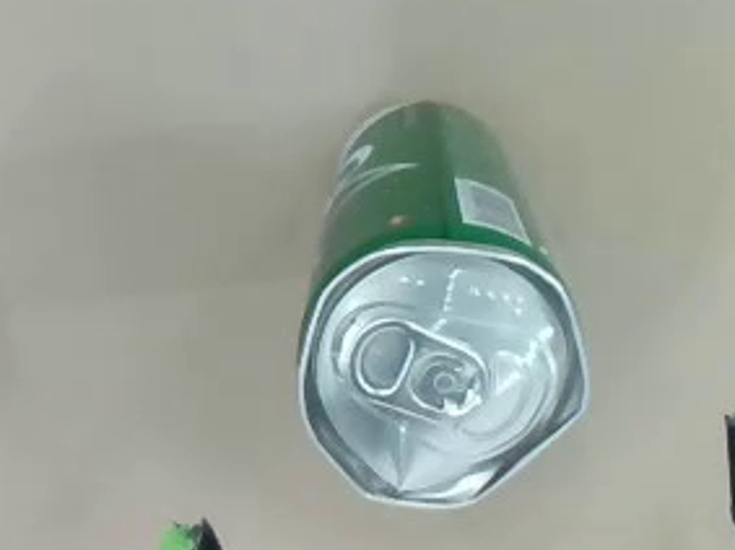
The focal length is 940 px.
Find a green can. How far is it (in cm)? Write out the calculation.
Position in the image: (440, 338)
Edges: (299, 366), (547, 251)
Apparent size = sqrt((547 - 299)^2 + (366 - 251)^2) = 273 px
Actual size ≈ 4.7 cm
Distance = focal length * actual size / apparent size = 940 * 4.7 / 273 = 16.2 cm
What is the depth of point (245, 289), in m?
0.308
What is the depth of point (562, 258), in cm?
30.6
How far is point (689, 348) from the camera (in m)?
0.319
